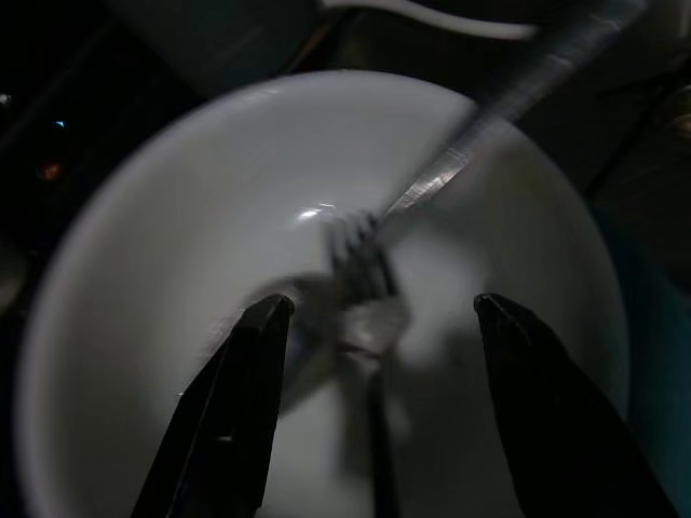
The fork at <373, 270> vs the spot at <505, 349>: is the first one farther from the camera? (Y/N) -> Y
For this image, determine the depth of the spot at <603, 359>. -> 9.8 cm
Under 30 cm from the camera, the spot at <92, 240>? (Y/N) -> Y
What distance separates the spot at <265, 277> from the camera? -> 14.8 cm
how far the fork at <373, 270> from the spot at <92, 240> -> 8.1 cm
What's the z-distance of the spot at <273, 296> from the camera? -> 10.1 cm
